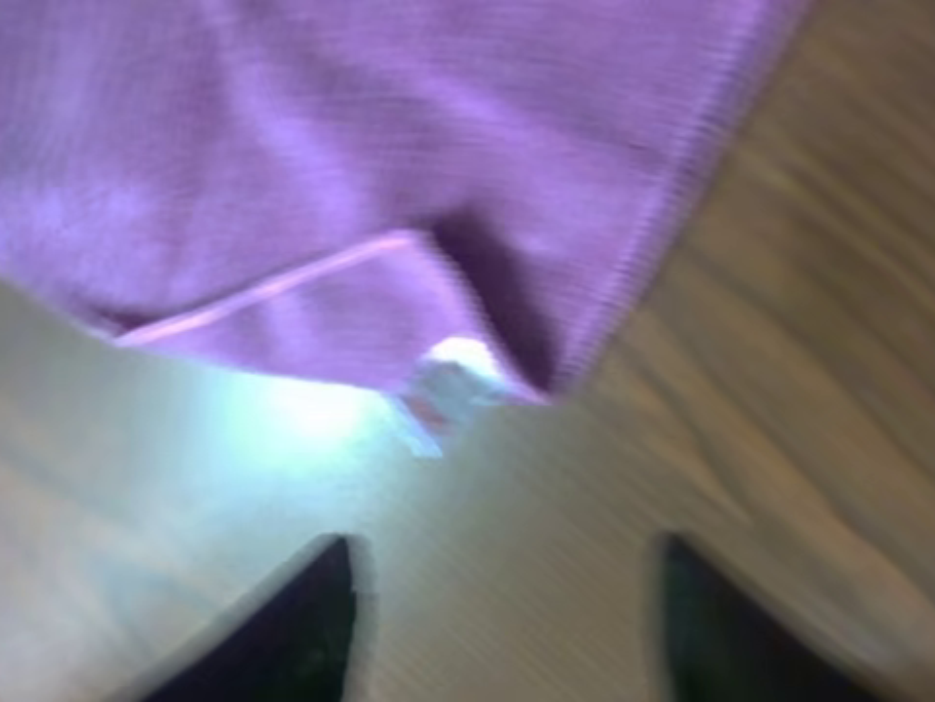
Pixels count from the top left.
**Quick check: is the small white tag less than 5 cm wide? Answer yes or no.**
Yes.

**Measured from the fluffy purple cloth at (x=302, y=186), is the small white tag up or down in the camera frame?**
Down.

**hey, in this photo is the fluffy purple cloth at (x=302, y=186) on the left or right side of the small white tag?**
Left.

